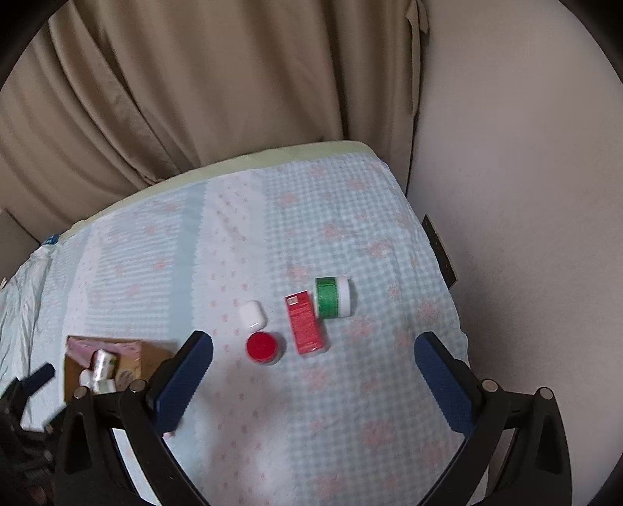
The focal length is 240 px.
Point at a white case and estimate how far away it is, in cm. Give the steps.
Pixel: (252, 313)
Opposite edges: (241, 321), (264, 311)
Size in the image = sqrt((264 - 241)^2 + (321 - 311)^2) = 25 px
Real size: about 4.2 cm
Depth = focal length * real size / size in the image = 240 * 4.2 / 25 = 40.3 cm
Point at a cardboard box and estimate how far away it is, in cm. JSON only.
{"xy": [154, 356], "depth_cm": 31.6}
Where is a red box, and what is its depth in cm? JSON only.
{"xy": [306, 327], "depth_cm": 33.0}
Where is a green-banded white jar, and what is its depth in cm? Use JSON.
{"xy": [333, 298], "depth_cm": 33.3}
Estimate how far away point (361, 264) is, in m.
0.409
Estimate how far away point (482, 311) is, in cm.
42.0
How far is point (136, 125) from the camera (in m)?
0.525
